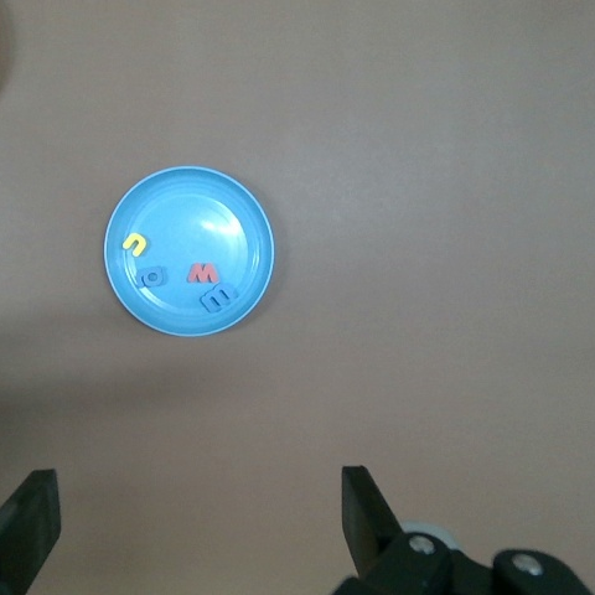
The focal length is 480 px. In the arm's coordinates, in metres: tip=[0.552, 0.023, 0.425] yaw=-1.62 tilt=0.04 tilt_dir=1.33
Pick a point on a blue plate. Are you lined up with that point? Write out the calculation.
Blue plate: at (187, 242)
Spot straight below the gripper: (235, 312)
Error right in the image ≈ -0.056 m
Error up in the image ≈ 0.083 m
Image right, in the arm's axes = (cos(yaw), sin(yaw)) = (cos(-1.62), sin(-1.62)) = (-0.049, -0.999)
Image up, in the arm's axes = (-sin(yaw), cos(yaw)) = (0.999, -0.049)
Move = error right × image right + error up × image up = -0.056 × (-0.049, -0.999) + 0.083 × (0.999, -0.049) = (0.086, 0.052) m
Target = tip + move = (0.552, 0.023) + (0.086, 0.052) = (0.638, 0.075) m
Length of the move = √(0.086² + 0.052²) = 0.100 m
Lined up (within 0.02 m)? 0.100 ≥ 0.02, so no
